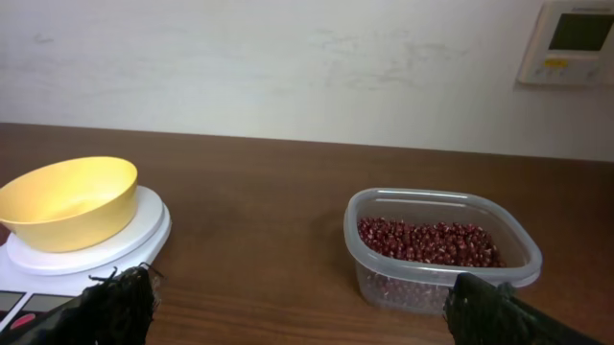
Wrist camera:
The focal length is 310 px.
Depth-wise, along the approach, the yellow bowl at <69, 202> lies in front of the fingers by 0.22 meters.
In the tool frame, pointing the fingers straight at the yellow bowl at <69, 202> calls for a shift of 0.26 meters to the left and 0.10 meters down.
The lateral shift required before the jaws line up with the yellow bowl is 0.26 meters to the left.
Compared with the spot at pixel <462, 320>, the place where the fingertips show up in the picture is higher.
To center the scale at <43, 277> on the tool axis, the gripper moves 0.24 meters to the left and 0.13 meters down.
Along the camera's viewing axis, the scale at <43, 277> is 0.28 meters out.
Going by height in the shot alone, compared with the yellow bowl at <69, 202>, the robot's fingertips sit lower.
